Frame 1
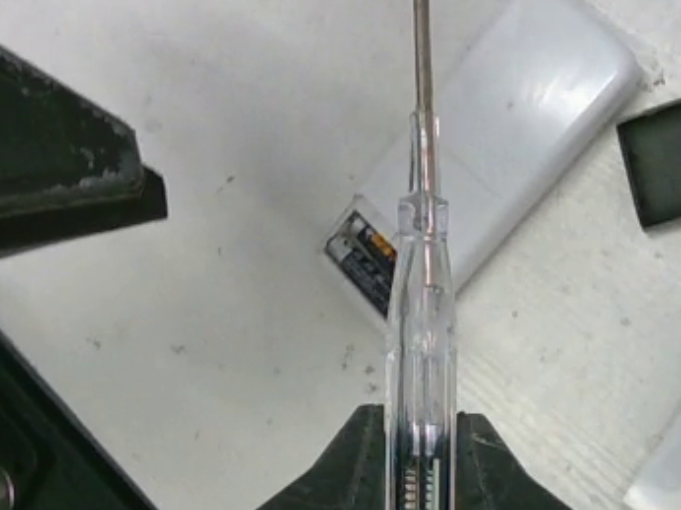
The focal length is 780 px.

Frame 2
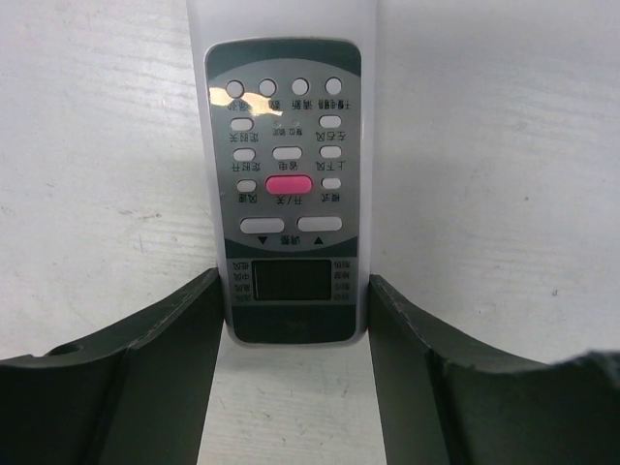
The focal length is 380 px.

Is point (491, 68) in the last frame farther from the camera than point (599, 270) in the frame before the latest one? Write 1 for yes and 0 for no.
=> 0
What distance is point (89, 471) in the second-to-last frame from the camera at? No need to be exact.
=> About 15 inches
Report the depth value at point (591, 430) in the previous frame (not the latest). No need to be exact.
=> About 10 inches
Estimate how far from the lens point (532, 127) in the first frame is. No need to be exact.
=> About 10 inches
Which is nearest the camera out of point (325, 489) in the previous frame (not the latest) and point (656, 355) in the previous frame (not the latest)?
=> Point (325, 489) in the previous frame (not the latest)
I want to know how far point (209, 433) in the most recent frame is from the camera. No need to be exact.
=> About 7 inches
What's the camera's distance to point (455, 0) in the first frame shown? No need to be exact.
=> About 12 inches
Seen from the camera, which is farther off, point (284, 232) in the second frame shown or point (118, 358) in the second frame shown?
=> Point (284, 232) in the second frame shown
